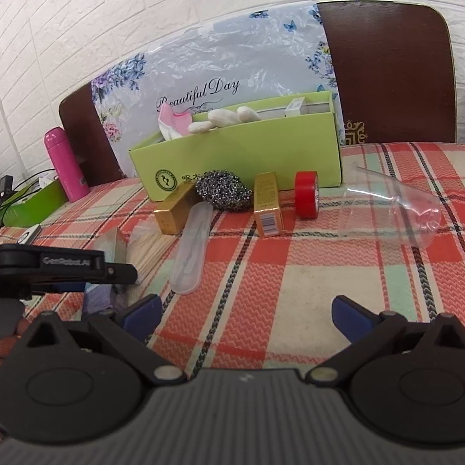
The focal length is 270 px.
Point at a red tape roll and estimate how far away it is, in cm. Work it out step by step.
Location: (305, 180)
Opposite edges: (306, 171), (306, 218)
Span in pixels = 218 - 171 = 47 px
Physical span: about 4.6 cm
Depth = focal length * physical span / span in pixels = 270 * 4.6 / 47 = 26.4 cm
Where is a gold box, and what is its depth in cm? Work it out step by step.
Location: (265, 192)
Opposite edges: (253, 206), (278, 203)
Span in pixels = sqrt((278 - 253)^2 + (206 - 203)^2) = 25 px
Physical span: about 2.3 cm
Depth = focal length * physical span / span in pixels = 270 * 2.3 / 25 = 24.8 cm
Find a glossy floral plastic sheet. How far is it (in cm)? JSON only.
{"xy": [267, 52], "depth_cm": 35.3}
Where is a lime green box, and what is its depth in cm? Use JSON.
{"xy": [279, 144], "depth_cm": 28.0}
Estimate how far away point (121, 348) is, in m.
0.064
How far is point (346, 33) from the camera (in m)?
0.300
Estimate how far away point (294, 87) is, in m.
0.377
